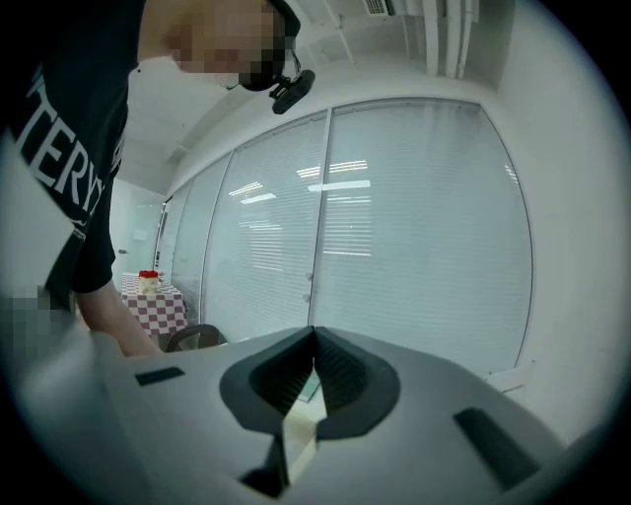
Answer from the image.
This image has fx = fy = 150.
(1) Which of the two, pixel x=378, y=226 or pixel x=194, y=251, is further from the camera?
Solution: Pixel x=194, y=251 is the more distant one.
(2) Which of the two, pixel x=388, y=268 or pixel x=231, y=175, is further from the camera?
Solution: Pixel x=231, y=175 is the more distant one.
(3) Which of the two, pixel x=187, y=300 or pixel x=330, y=132, is further from the camera?
Solution: Pixel x=187, y=300 is the more distant one.
(4) Looking at this photo, what's the depth of pixel x=452, y=235?
Solution: 47.0 cm from the camera.
(5) Estimate how far pixel x=187, y=300 lies from pixel x=231, y=175 in the physical scene.
Solution: Around 128.9 cm.
